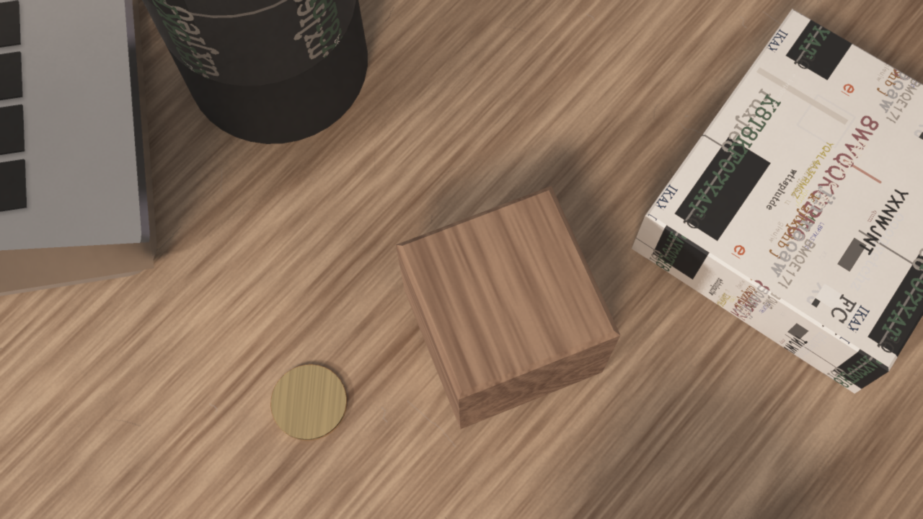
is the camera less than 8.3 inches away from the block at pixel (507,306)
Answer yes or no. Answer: no
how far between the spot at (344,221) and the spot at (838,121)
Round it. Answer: 6 inches
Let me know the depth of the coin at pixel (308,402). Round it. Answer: 13 inches
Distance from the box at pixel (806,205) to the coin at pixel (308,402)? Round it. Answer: 6 inches
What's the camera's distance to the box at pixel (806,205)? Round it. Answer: 12 inches
